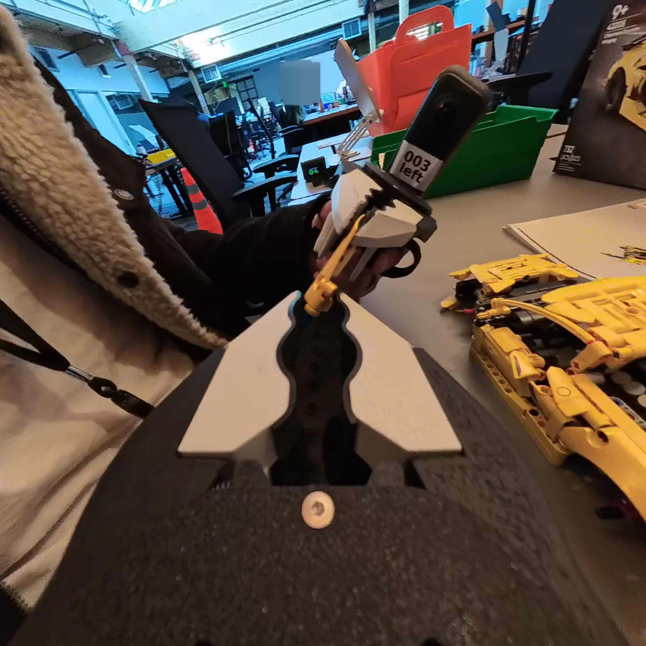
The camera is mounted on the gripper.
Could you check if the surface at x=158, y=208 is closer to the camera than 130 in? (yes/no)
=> no
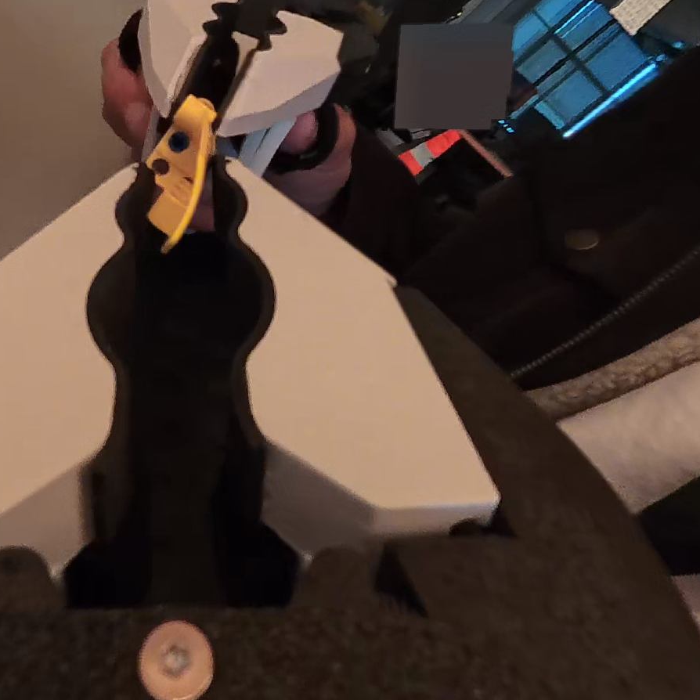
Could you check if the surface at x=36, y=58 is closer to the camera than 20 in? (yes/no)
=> yes
